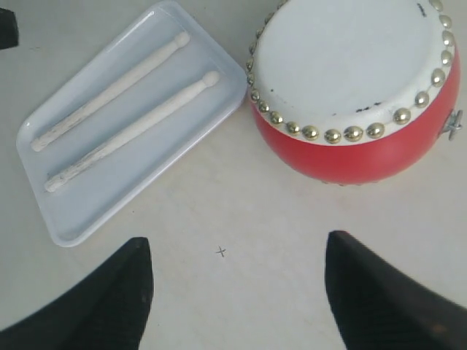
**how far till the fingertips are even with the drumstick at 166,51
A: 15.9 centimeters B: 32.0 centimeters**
B

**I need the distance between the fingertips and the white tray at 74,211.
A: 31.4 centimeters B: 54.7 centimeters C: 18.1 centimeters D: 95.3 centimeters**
A

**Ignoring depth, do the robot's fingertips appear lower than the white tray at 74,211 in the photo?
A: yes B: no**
A

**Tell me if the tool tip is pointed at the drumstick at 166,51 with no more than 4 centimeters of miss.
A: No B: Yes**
A

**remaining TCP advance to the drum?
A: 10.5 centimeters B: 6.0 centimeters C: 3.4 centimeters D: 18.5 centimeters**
A

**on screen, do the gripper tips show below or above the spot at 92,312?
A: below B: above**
B

